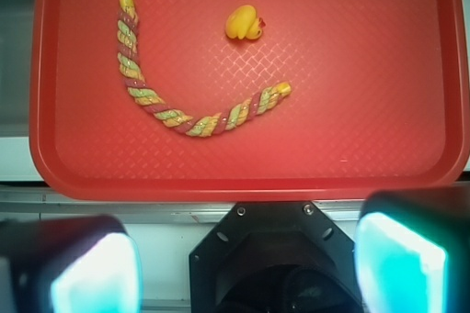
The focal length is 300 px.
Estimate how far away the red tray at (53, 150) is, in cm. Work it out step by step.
Physical span ≈ 41.9 cm
Edges: (32, 52), (465, 52)
Apparent span = 465 − 32 = 433 px
Distance from the camera = focal length × physical span / apparent span = 300 × 41.9 / 433 = 29.0 cm
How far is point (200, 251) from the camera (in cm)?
27.1
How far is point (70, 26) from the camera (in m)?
0.29
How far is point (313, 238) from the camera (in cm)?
27.2
